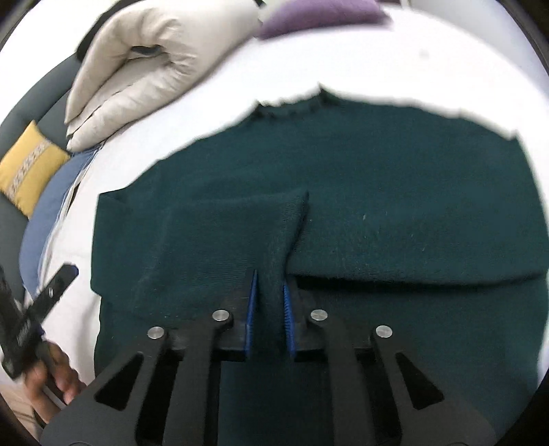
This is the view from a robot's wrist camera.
please estimate depth for the point at (322, 286)
I need it in m. A rough figure will do. 0.13
Taking depth into account, what's the distance between the point at (363, 196) and the point at (418, 259)? I need it in m. A rough figure will do. 0.07
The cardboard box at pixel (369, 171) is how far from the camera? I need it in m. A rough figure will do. Cardboard box not found
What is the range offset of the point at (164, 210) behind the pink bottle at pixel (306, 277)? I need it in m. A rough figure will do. No pink bottle in this image
